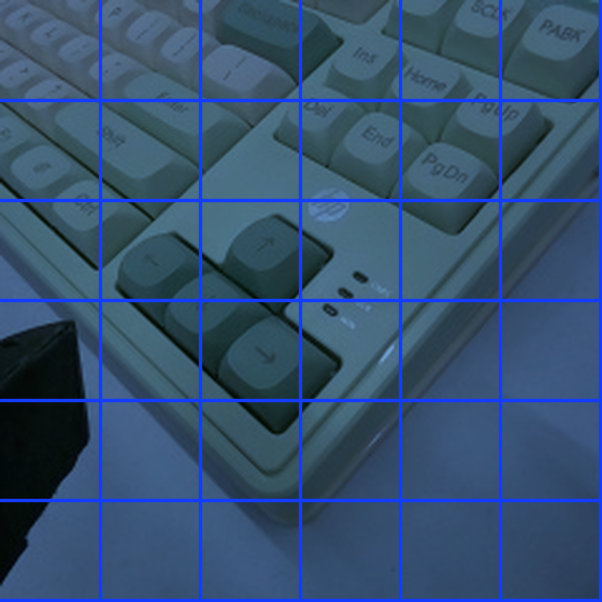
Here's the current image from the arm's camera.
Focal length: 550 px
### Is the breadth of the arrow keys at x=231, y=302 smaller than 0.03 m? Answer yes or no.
Yes

